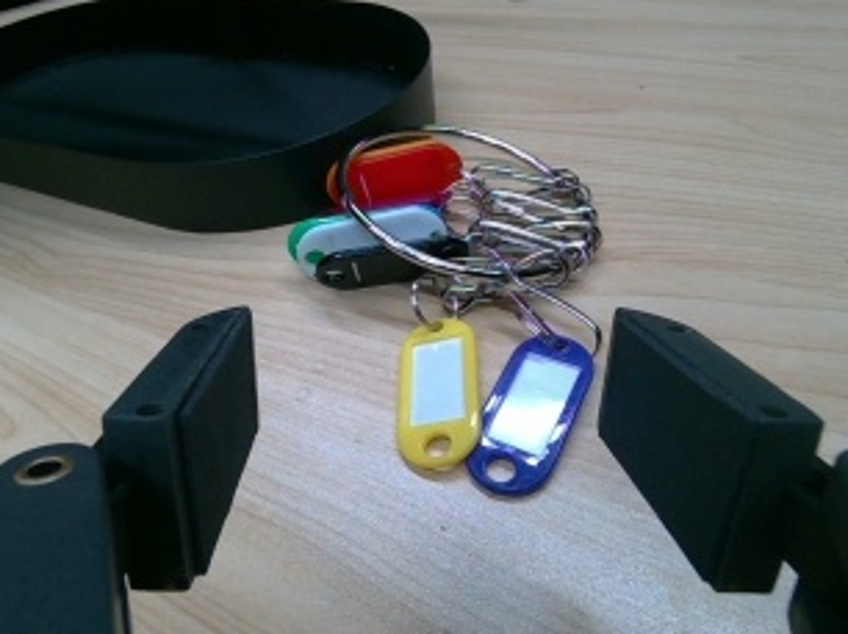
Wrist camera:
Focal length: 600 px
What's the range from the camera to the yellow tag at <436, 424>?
14.9 centimeters.
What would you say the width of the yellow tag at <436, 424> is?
2.0 centimeters.
